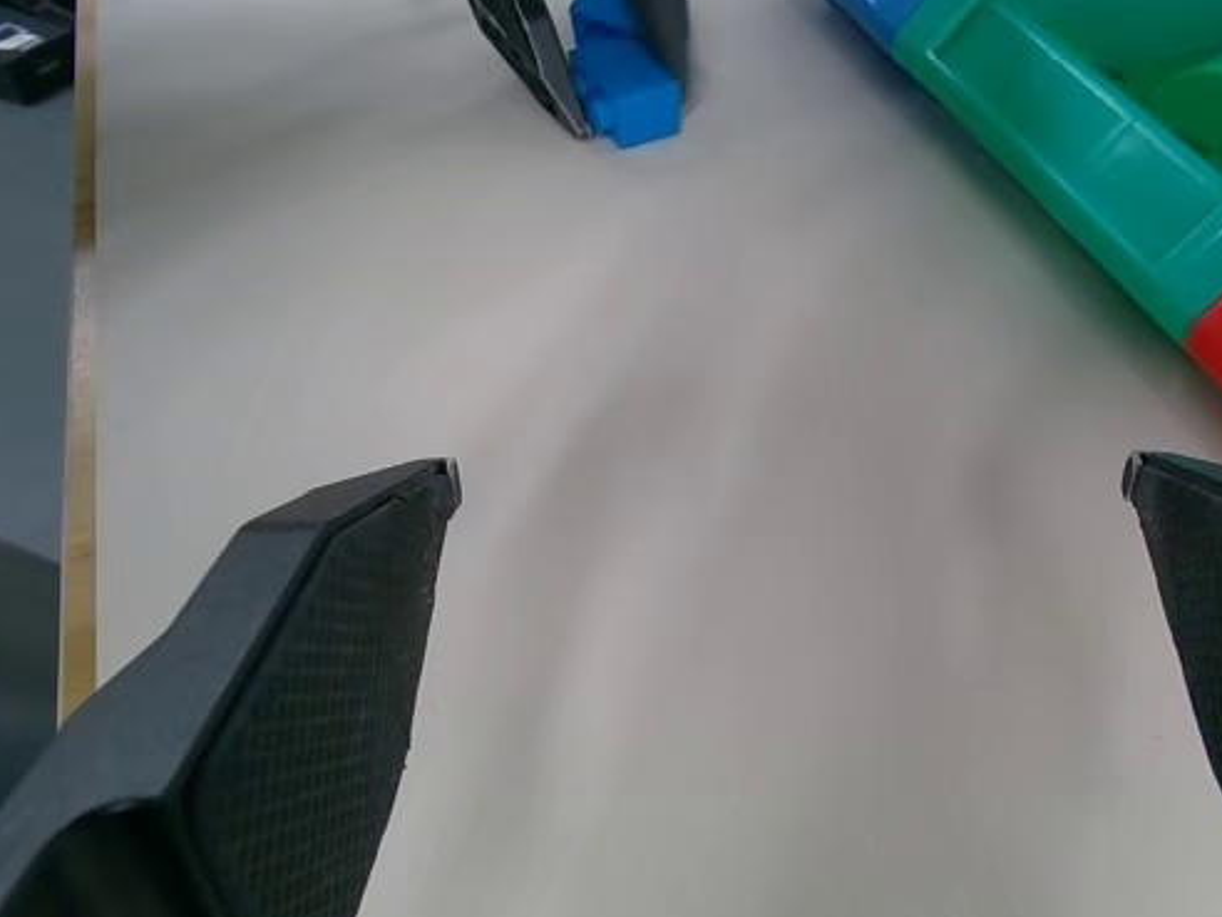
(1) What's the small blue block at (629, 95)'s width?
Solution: I'd estimate 2.3 centimetres.
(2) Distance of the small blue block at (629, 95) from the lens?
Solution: 25.8 centimetres, roughly.
